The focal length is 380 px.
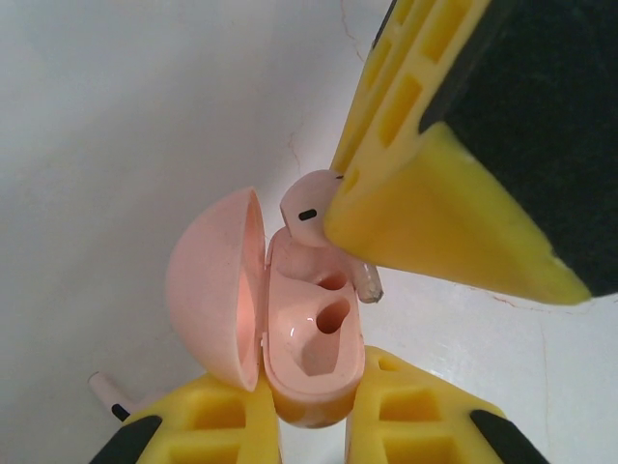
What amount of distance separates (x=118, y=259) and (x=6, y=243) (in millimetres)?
42

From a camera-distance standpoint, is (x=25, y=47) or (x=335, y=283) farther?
(x=25, y=47)

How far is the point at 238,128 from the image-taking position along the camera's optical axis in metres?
0.22

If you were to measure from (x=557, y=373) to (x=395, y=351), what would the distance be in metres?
0.09

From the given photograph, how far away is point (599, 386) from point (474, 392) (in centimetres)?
7.7

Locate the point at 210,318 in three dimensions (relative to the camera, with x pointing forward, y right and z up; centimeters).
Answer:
(6.4, -1.7, -1.5)

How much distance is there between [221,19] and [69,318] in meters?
0.22

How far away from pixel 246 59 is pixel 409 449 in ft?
0.82

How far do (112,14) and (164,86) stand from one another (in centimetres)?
7.0

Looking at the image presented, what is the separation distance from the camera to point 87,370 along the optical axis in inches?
5.34

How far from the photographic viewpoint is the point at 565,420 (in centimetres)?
17.8

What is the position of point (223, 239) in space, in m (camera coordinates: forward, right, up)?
(0.075, -0.017, -0.002)

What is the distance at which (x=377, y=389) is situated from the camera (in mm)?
69

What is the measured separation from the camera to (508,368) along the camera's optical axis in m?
0.18

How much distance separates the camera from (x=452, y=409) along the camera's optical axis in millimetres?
63

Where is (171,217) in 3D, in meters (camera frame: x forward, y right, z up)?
(0.177, -0.065, 0.006)

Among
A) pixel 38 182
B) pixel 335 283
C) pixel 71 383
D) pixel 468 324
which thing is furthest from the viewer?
pixel 468 324

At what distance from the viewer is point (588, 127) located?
0.04 meters

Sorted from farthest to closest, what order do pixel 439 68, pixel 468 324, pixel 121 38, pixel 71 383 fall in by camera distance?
1. pixel 121 38
2. pixel 468 324
3. pixel 71 383
4. pixel 439 68

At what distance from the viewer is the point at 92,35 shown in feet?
0.73

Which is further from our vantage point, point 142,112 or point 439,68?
point 142,112

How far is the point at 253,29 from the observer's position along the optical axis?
272 mm

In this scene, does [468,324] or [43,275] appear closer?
[43,275]
